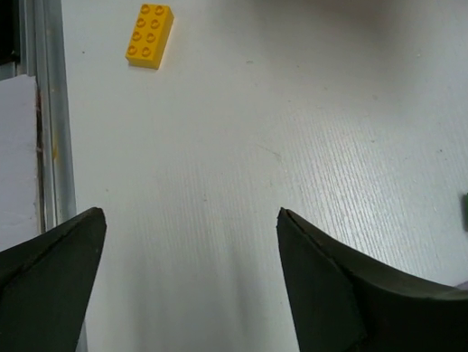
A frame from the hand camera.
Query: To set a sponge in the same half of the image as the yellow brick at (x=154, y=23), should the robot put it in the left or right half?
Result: left
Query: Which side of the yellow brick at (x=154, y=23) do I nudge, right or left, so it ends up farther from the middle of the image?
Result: right
